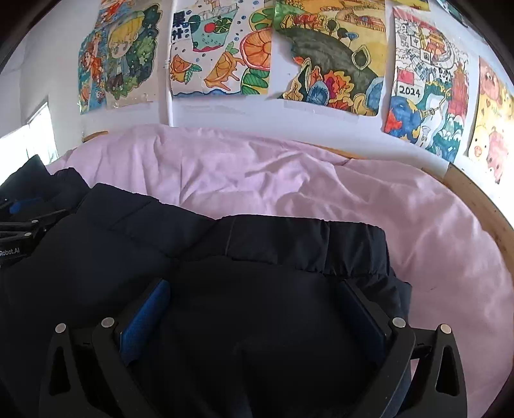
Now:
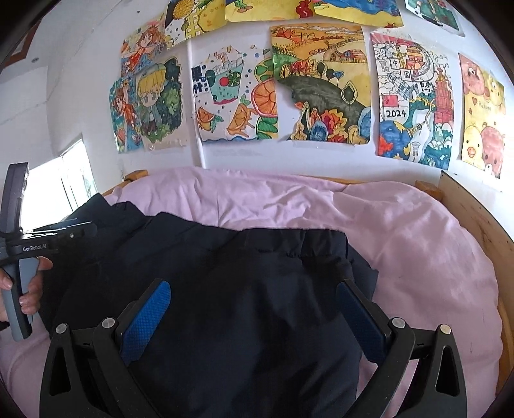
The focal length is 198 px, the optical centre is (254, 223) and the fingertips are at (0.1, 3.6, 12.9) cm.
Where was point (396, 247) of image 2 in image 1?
[427, 246]
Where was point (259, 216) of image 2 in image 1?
[238, 187]
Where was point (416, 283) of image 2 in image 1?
[452, 298]
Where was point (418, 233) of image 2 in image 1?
[449, 231]
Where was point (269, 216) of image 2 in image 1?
[252, 187]
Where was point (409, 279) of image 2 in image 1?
[445, 291]
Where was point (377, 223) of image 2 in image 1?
[399, 212]
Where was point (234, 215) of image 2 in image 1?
[202, 185]
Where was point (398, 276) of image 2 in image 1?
[432, 287]
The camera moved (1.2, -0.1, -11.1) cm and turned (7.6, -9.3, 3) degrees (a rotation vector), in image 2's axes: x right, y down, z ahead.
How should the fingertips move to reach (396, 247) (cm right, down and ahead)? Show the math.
Same point in image 1: (427, 246)
Lens distortion: too large to triangulate
Depth by eye ≈ 22.7 cm
Right of the camera ≈ 20.2 cm
Down from the camera ≈ 3.4 cm
Offset = (right, down, depth) − fingertips = (20.2, 3.4, 22.7) − (0.1, 3.6, 12.9) = (20.1, -0.2, 9.8) cm
Is that point where the fingertips would close? no
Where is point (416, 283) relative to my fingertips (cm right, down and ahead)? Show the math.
Same point in image 1: (452, 298)
Lens distortion: too large to triangulate
Depth by eye ≈ 17.5 cm
Right of the camera ≈ 20.0 cm
Down from the camera ≈ 7.5 cm
Offset = (right, down, depth) − fingertips = (20.0, 7.5, 17.5) − (0.1, 3.6, 12.9) = (19.9, 3.9, 4.6) cm
Is that point where the fingertips would close? no
